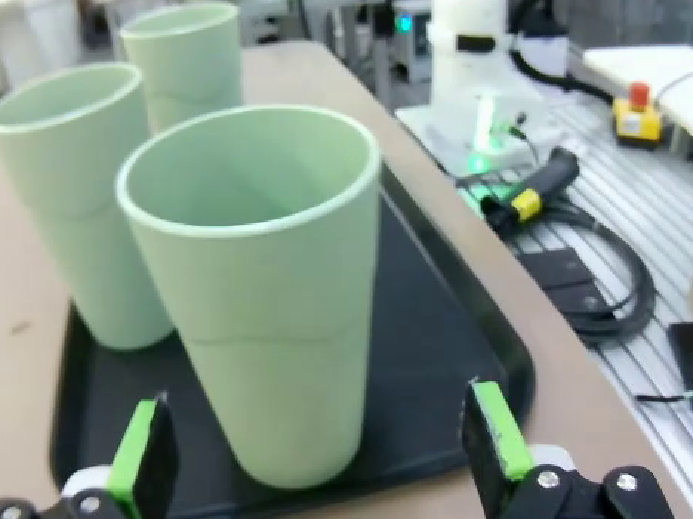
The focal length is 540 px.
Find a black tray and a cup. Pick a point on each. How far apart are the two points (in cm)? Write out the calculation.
Black tray: at (444, 336), depth ~ 30.9 cm
Cup: at (250, 204), depth ~ 22.6 cm
Gap in the image plane ~ 13.3 cm
Depth gap = 30.9 - 22.6 = 8.3 cm
Total distance = sqrt(gap in the image plane**2 + depth gap**2) = sqrt(13.3**2 + 8.3**2) = 15.7 cm
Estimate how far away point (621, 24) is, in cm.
271.1
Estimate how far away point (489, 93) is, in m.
0.724
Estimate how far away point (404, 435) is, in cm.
25.7
